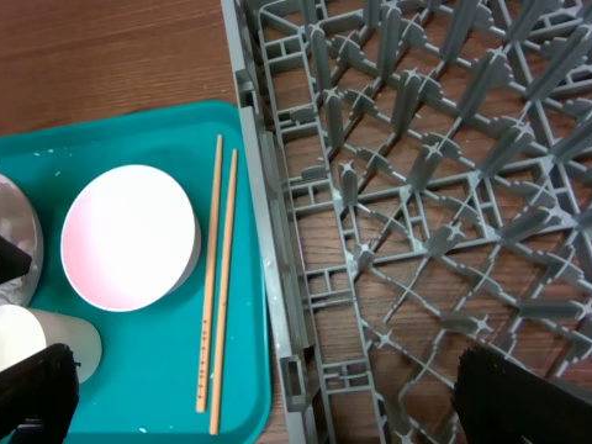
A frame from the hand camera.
Out of point column 28, row 88 and point column 117, row 345, which one is the farther away?
point column 28, row 88

Need depth of point column 40, row 360 from the camera. No need to be exact. Don't use digits.
eight centimetres

Could you figure out which of point column 125, row 169 and point column 49, row 90 is farther away?
point column 49, row 90

Point column 128, row 262 or point column 550, row 419: which one is nearer the camera?
point column 550, row 419

how far is point column 28, row 88 from point column 40, row 360 in real life
No need to be exact. Don't use digits.
forty-six centimetres

